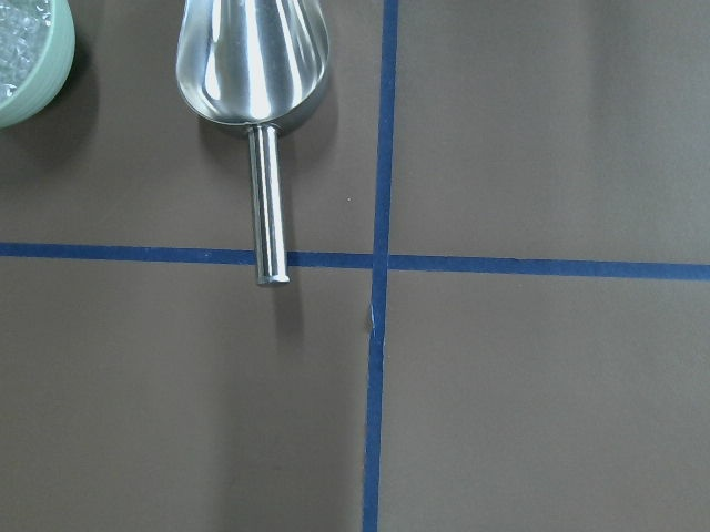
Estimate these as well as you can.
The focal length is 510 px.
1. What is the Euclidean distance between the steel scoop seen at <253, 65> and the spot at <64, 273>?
19.5 cm
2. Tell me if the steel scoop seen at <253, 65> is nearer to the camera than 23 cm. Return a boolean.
False
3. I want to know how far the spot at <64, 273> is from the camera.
36.0 cm
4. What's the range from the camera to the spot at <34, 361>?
35.8 cm
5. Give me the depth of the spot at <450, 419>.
33.2 cm
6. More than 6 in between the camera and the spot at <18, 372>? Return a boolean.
True
